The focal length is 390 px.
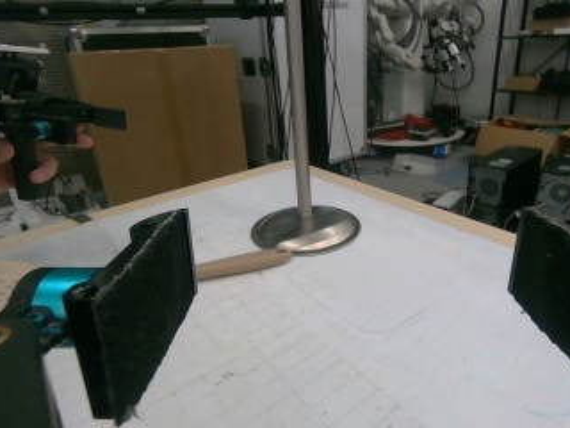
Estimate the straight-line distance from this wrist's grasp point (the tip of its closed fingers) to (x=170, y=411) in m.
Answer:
0.24

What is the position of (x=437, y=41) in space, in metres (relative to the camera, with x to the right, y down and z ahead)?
(1.261, -1.425, 3.113)

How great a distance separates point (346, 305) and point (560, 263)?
1.000 feet

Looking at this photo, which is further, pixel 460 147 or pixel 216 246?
pixel 460 147

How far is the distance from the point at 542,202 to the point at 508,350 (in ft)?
5.13

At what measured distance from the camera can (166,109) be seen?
2.01 m

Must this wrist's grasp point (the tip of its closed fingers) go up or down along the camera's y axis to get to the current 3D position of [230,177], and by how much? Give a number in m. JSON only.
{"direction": "up", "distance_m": 0.078}

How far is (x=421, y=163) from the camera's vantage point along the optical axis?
2905mm

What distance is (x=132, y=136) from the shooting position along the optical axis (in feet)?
6.47

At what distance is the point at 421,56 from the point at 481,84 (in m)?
0.70

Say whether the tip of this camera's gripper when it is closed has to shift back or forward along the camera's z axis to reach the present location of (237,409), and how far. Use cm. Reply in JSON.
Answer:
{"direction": "forward", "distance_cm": 16.3}

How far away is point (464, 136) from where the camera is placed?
3342 millimetres

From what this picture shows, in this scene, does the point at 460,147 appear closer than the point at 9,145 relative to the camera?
No

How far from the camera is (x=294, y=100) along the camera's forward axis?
0.46m

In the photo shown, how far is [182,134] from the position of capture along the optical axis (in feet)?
6.84

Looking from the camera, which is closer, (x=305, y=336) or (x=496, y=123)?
(x=305, y=336)

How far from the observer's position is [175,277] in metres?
0.09

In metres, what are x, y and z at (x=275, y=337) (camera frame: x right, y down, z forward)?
(-0.008, 0.108, 0.338)

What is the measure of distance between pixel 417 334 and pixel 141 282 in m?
0.30

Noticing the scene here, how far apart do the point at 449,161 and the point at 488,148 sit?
33.6 cm

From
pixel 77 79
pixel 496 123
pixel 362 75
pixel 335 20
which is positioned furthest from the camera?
pixel 496 123

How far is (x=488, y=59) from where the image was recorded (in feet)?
10.71

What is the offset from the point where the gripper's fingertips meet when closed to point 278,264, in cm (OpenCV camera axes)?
(-2.3, 5.2, 33.9)

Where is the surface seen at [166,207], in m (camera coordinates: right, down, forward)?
(-0.194, -0.010, 0.653)

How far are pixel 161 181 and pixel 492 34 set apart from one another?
2991 millimetres

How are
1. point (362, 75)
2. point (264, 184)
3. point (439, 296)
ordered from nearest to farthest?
point (439, 296)
point (264, 184)
point (362, 75)

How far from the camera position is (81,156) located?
2.42m
